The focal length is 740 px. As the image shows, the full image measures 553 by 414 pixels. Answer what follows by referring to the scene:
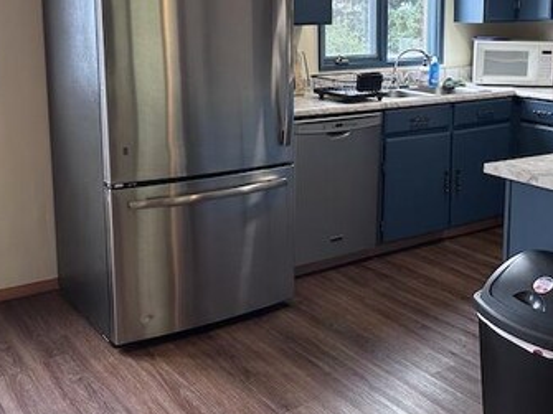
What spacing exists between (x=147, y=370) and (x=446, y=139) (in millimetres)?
2130

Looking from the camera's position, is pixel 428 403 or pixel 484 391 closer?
pixel 484 391

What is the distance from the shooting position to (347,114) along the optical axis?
12.3 ft

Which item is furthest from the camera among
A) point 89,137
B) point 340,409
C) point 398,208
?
point 398,208

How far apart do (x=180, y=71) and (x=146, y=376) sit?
118cm

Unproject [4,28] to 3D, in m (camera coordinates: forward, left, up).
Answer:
(3.45, 1.22, 0.81)

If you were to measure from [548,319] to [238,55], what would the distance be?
178cm

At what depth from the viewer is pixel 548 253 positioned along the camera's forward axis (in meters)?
2.01

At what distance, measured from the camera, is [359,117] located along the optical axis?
3.80 meters

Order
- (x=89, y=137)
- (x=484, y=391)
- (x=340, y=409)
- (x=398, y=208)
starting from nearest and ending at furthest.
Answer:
(x=484, y=391) → (x=340, y=409) → (x=89, y=137) → (x=398, y=208)

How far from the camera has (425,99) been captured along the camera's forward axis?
13.2ft

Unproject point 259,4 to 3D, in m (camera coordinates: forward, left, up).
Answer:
(3.09, 0.07, 0.86)

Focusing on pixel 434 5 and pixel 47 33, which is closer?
pixel 47 33

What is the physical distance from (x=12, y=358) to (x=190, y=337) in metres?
0.68

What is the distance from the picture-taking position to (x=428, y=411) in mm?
2607

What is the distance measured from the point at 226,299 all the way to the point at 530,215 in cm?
150

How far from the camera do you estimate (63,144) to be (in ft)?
11.3

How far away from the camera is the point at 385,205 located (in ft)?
13.2

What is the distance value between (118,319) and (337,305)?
1.00 m

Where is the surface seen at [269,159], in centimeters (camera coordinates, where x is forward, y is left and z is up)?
(329, 3, 21)

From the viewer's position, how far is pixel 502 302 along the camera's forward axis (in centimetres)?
192

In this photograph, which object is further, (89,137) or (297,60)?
(297,60)

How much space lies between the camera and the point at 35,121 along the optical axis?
3604 millimetres
